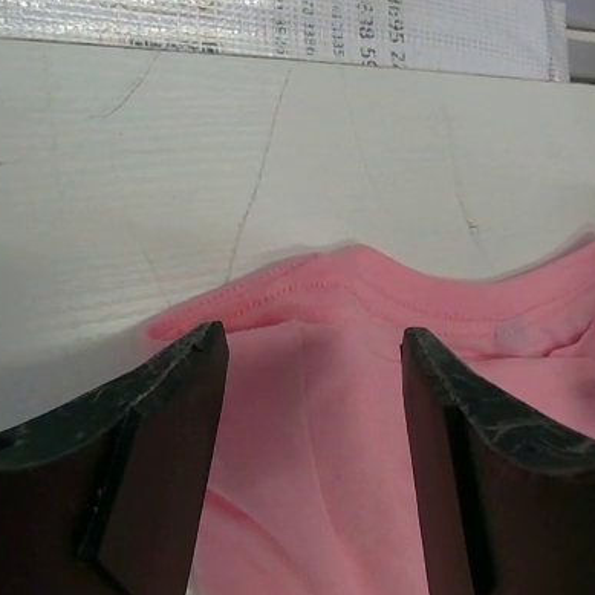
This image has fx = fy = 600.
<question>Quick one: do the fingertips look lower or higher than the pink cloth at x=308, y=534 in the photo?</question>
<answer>The fingertips are higher in the photo.</answer>
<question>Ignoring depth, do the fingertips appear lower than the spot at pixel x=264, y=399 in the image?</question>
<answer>No.</answer>
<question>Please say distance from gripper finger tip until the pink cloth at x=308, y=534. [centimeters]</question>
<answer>6.8 centimeters, roughly.</answer>
